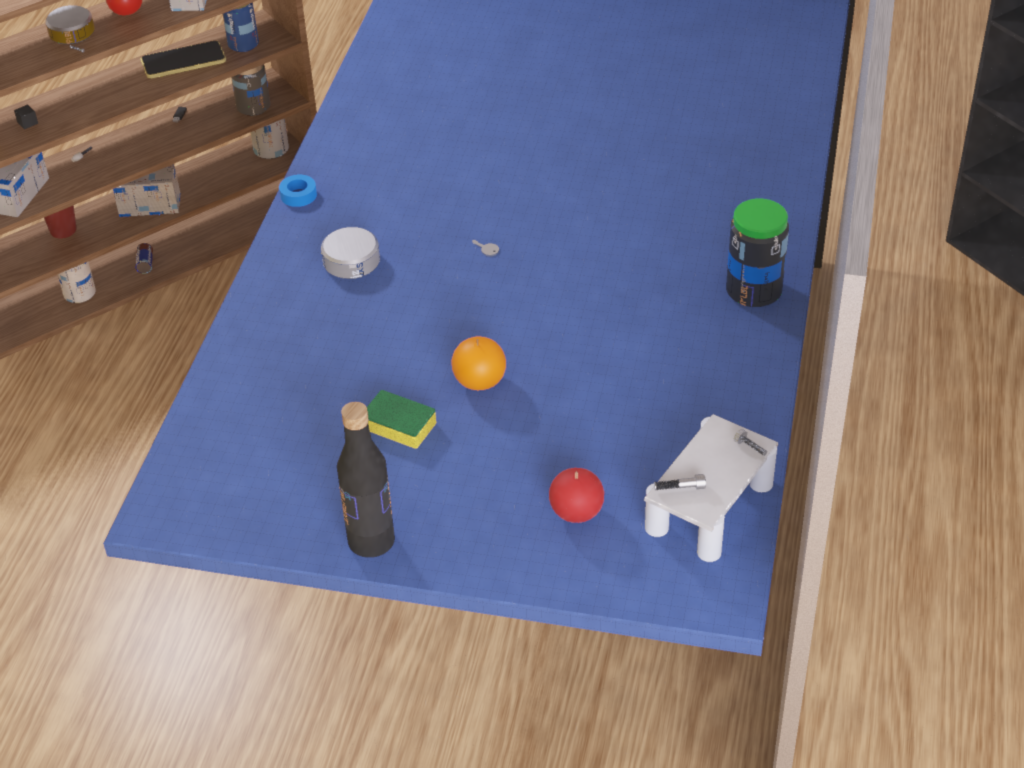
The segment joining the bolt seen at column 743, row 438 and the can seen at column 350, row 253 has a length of 69 cm.
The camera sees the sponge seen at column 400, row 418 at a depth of 229 cm.
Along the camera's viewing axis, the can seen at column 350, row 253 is 253 cm out.
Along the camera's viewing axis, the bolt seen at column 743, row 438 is 217 cm out.
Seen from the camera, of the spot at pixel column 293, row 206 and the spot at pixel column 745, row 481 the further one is the spot at pixel column 293, row 206.
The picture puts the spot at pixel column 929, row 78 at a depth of 401 cm.
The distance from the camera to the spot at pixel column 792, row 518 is 306 cm.
